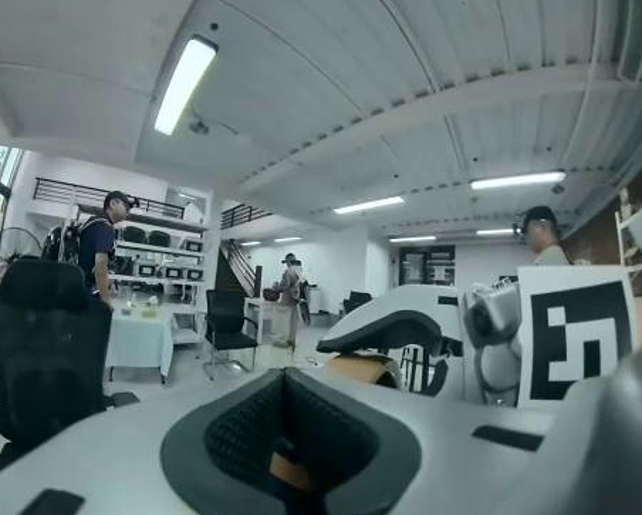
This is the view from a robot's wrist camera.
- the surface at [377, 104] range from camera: 1.87 metres
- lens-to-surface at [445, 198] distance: 3.79 metres
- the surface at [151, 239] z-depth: 2.25 metres
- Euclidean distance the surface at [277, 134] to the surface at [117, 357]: 2.96 metres
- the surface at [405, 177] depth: 3.26 metres
